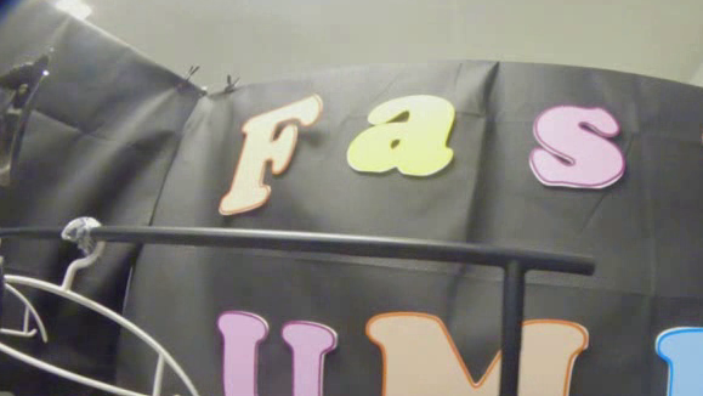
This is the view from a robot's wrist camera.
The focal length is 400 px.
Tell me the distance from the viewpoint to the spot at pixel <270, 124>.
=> 107.3 centimetres.
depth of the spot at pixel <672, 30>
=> 128.3 centimetres.
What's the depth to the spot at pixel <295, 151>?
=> 97.1 centimetres.
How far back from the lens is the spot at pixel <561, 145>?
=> 71.9 centimetres.
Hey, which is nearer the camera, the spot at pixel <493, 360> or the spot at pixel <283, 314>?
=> The spot at pixel <493, 360>.
